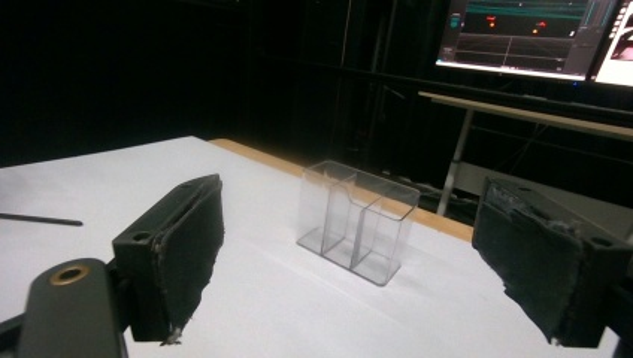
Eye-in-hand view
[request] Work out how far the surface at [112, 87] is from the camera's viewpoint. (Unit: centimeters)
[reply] It's 88.1 cm away.
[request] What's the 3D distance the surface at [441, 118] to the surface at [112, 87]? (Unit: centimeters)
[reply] Somewhere around 172.4 cm.
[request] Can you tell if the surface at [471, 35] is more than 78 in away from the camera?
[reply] No.
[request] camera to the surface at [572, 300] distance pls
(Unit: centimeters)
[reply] Depth: 6.3 cm.
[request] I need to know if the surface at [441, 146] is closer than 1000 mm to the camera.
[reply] No.
